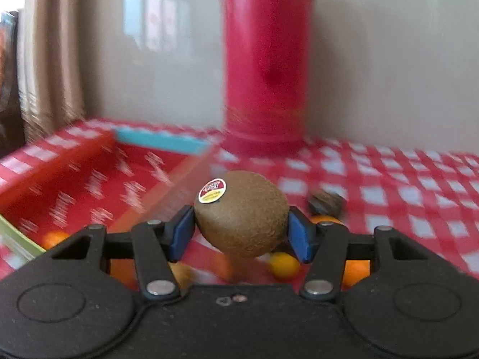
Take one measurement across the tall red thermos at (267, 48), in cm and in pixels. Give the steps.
Real size ≈ 13.7 cm
Endpoints: (224, 48), (309, 48)
Size in pixels = 309 - 224 = 85 px
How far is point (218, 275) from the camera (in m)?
0.211
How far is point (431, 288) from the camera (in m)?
0.047
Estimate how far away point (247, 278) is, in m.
0.207
